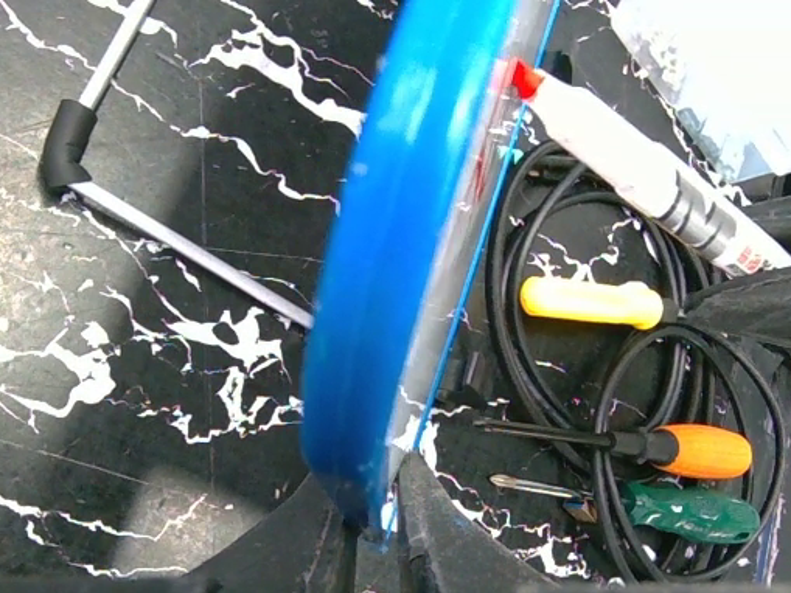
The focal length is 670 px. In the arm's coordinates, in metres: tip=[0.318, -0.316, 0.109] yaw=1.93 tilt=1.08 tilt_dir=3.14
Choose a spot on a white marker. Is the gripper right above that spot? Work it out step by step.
White marker: at (647, 174)
Going straight down, the gripper lands at: (227, 452)
Error right in the image ≈ 0.012 m
Error up in the image ≈ 0.047 m
Image right, in the arm's axes = (cos(yaw), sin(yaw)) = (cos(1.93), sin(1.93)) = (-0.352, 0.936)
Image up, in the arm's axes = (-sin(yaw), cos(yaw)) = (-0.936, -0.352)
Move = error right × image right + error up × image up = 0.012 × (-0.352, 0.936) + 0.047 × (-0.936, -0.352) = (-0.048, -0.005) m
Target = tip + move = (0.318, -0.316) + (-0.048, -0.005) = (0.270, -0.321) m
Length of the move = √((-0.048)² + (-0.005)²) = 0.048 m
Lined up (within 0.02 m)? 0.048 ≥ 0.02, so no
